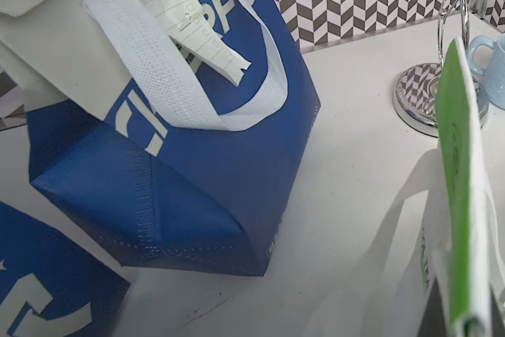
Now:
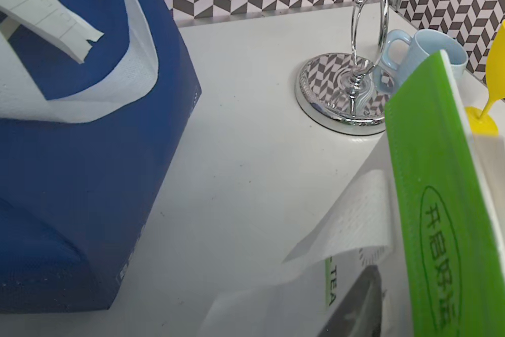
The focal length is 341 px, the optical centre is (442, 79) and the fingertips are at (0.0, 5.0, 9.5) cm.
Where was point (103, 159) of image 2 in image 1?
[254, 158]
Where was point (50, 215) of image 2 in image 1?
[225, 199]
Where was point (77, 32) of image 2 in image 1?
[234, 63]
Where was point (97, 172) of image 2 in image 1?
[251, 169]
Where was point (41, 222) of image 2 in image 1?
[219, 203]
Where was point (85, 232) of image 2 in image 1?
[246, 213]
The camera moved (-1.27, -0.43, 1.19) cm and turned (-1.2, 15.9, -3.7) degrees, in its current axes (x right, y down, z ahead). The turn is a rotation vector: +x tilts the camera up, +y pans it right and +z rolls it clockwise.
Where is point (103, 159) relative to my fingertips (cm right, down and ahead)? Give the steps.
In image 1: (254, 158)
Lens distortion: small
With the camera's turn undone = (254, 158) rotated by (1.2, -15.9, 3.7) degrees = (99, 149)
Disparity in y = 149 - 159 = -10 px
Pixels from centre = 149 - 79 = 70 px
Depth = (focal length · move down - pixels from centre · move ahead) / disparity = (341 · (-0.43) - 70 · 1.19) / (-10) = (-146.63 - 83.3) / (-10) = -229.93 / (-10) = 23.0 cm
Right of the camera ≈ -23.2 cm
Down from the camera ≈ 5.0 cm
Offset = (right, down, depth) - fingertips = (-23.2, 5.0, 23.0) - (0.0, 5.0, 9.5) = (-23.2, 0.0, 13.5) cm
If I closed now, would that point be between the fingertips? no
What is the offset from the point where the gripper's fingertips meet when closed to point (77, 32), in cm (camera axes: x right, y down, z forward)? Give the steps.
In image 1: (234, 63)
Lens distortion: small
With the camera's turn undone = (234, 63) rotated by (1.2, -15.9, 3.7) degrees = (74, 30)
Disparity in x = 74 - 77 = -3 px, too small to triangulate
Depth by eye ≈ 19.5 cm
Right of the camera ≈ -21.1 cm
Down from the camera ≈ -2.6 cm
Offset = (right, down, depth) - fingertips = (-21.1, -2.6, 19.5) - (0.0, 5.0, 9.5) = (-21.1, -7.6, 10.0) cm
If I closed now, would that point be between the fingertips? no
